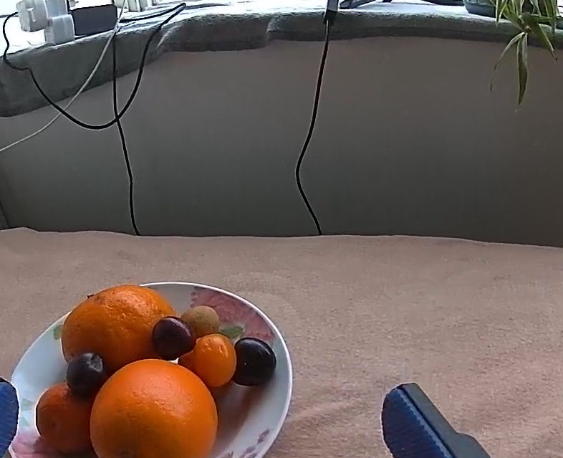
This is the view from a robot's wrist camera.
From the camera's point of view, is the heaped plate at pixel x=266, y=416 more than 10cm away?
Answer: yes
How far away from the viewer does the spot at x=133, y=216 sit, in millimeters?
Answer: 583mm
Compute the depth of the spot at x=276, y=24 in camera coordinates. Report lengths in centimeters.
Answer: 44.6cm
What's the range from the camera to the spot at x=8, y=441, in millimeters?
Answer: 86mm
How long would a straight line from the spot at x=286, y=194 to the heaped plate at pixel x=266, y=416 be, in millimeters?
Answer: 344mm
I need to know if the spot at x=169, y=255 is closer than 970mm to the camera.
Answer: yes
